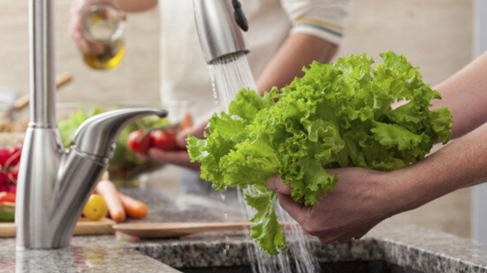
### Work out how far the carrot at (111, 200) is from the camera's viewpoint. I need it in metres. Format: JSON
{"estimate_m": 1.65}

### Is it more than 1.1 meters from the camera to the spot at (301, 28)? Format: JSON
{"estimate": true}

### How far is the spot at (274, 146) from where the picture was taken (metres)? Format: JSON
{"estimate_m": 1.12}

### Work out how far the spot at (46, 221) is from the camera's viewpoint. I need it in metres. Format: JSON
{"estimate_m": 1.35}

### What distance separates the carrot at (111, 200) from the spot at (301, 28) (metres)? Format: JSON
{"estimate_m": 0.47}

